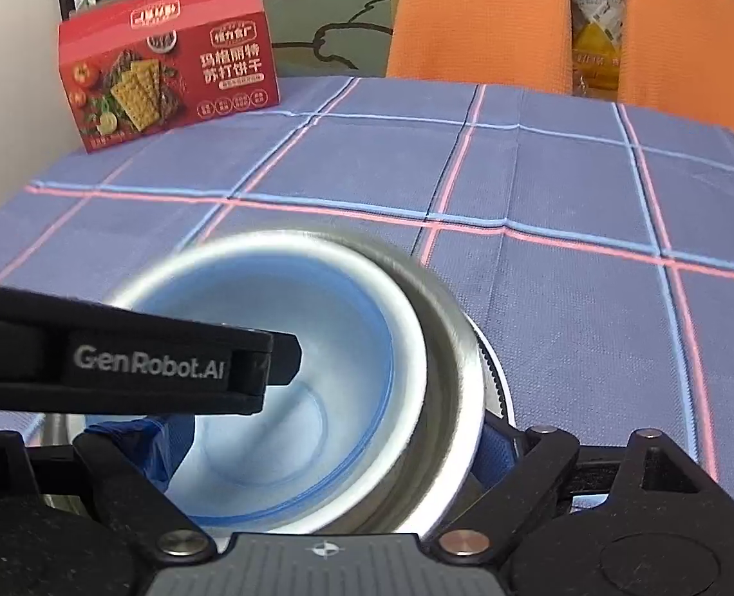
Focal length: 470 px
Input: Please report the distance between the lens and point (x=316, y=44).
Output: 1466 mm
Input: Please report the distance between the lens and point (x=690, y=575).
Output: 44 mm
Input: Please report the distance between the lens and point (x=115, y=452).
Output: 77 mm
Input: Please report the distance between the lens and point (x=119, y=125).
Output: 452 mm
